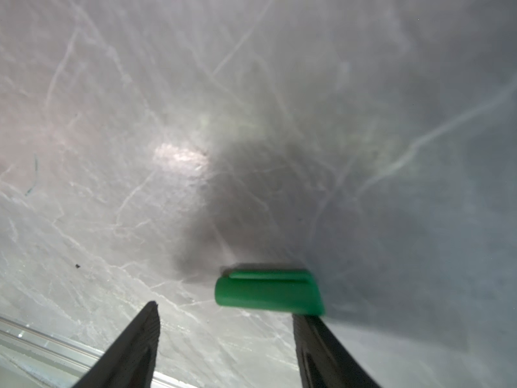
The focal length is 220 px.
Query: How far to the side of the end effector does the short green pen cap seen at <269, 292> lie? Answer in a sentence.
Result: Seen from the wrist camera, the short green pen cap seen at <269, 292> is offset from the fingertips by 1.7 cm right.
